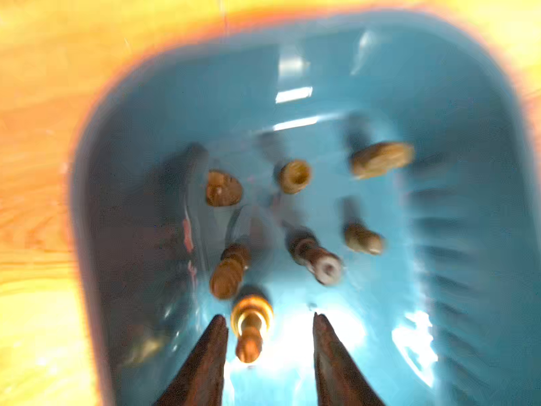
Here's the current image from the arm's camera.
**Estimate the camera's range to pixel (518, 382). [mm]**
108

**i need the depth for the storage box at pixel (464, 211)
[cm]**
11.5

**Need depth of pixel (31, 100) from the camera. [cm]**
13.3

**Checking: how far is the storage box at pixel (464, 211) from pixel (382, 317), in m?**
0.073

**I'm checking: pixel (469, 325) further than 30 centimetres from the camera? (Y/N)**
N

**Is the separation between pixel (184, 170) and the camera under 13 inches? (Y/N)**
Y

